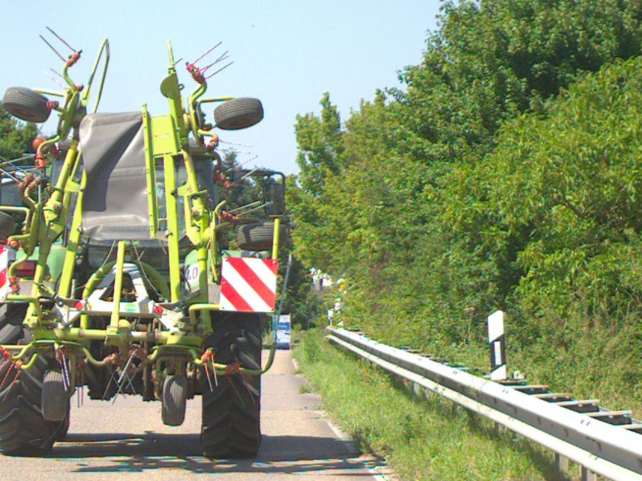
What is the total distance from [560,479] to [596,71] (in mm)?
22800

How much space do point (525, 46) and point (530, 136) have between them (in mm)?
7203

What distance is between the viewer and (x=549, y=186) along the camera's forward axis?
32515 mm

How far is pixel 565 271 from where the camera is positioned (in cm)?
3267

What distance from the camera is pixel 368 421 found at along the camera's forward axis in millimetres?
27669

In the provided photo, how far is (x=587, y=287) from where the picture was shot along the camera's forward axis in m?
32.3

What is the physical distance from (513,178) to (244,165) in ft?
44.0

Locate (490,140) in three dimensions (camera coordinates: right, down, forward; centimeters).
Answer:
(263, -155, 4079)

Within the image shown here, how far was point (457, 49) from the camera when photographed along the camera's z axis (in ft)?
140

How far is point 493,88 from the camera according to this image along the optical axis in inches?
1591

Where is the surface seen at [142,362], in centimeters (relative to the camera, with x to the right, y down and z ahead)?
(-141, 96, 2048)

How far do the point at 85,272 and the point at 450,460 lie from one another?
3174mm

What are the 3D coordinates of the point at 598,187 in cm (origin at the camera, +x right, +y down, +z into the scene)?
(368, -70, 3499)

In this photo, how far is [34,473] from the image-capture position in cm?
2044

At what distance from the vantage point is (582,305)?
3211cm

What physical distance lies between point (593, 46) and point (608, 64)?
1.42ft

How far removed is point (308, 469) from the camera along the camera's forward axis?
21126 mm

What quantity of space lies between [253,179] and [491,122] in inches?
665
